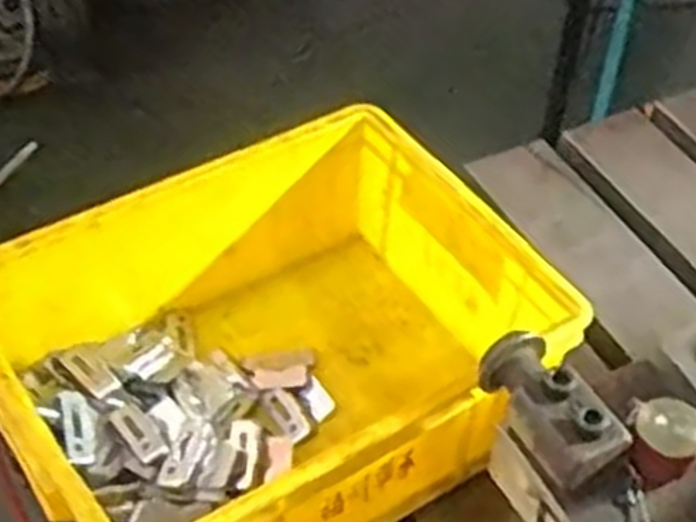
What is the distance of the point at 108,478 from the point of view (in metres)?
0.682

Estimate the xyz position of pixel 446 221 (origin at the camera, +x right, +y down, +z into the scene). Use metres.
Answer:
(0.070, -0.028, 0.752)

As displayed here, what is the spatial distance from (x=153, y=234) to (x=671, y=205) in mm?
500

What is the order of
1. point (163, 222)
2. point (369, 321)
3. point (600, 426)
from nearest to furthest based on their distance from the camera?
point (600, 426) < point (163, 222) < point (369, 321)

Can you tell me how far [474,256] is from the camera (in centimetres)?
73.5

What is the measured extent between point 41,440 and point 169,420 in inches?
4.65

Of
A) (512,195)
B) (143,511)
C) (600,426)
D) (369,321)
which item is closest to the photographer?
(600,426)

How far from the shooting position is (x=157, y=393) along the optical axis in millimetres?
727

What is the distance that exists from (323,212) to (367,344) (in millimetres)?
111

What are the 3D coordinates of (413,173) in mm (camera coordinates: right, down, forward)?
(49, -65, 784)

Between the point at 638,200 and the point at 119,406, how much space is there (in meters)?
0.539

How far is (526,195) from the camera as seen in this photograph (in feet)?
3.034

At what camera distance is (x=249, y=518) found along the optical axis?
56.8cm

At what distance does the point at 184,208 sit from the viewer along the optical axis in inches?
29.87

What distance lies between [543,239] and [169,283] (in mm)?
327

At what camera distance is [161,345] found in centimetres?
74.8

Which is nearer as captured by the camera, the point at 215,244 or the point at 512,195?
the point at 215,244

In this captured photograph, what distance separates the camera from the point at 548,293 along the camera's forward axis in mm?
684

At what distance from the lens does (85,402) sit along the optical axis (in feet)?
2.299

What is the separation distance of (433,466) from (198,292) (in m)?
0.235

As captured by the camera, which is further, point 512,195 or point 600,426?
point 512,195

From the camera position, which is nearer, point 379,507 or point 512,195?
point 379,507

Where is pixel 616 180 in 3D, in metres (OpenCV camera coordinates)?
(0.254, -0.076, 0.993)
